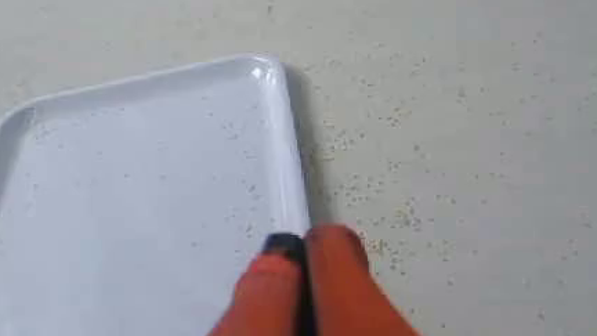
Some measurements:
Prompt: How far in front of the tool tip does the tray at (108, 255) sit along the gripper's pointing direction, ignoring sideways offset?
Response: 204 millimetres

Prompt: Is the tray at (108, 255) on the gripper's right or left side?
Response: Left

